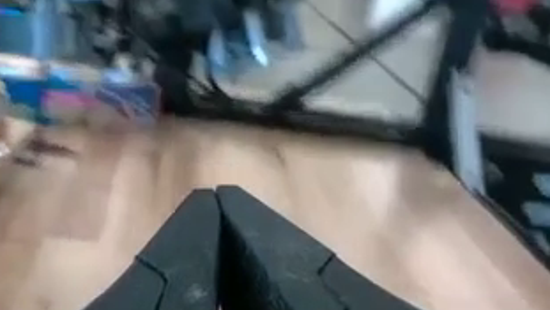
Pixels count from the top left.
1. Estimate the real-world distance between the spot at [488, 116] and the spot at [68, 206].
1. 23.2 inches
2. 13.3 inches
1
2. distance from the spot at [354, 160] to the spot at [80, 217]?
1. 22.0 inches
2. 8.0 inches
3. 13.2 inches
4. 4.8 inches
3
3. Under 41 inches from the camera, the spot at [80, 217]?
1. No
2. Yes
2
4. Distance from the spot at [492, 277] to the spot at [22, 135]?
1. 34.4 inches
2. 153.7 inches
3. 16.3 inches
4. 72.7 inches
3
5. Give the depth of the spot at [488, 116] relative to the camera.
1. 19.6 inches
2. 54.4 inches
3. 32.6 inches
3
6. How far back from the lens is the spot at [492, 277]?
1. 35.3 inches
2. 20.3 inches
2
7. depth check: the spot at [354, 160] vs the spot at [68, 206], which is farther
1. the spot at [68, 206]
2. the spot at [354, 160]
2
